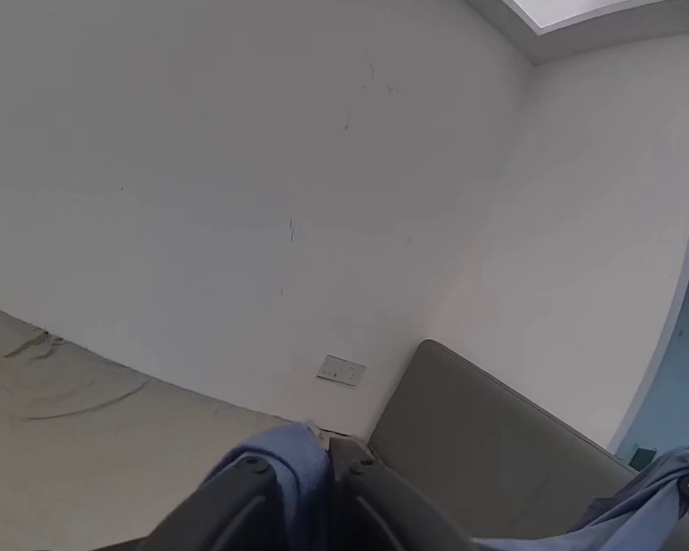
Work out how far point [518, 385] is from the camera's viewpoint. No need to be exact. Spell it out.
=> Ninety-seven centimetres
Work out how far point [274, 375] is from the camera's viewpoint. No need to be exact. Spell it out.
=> One hundred twenty-two centimetres
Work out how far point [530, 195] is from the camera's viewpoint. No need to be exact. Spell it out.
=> One hundred twenty-one centimetres
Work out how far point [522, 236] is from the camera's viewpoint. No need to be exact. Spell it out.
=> One hundred nineteen centimetres
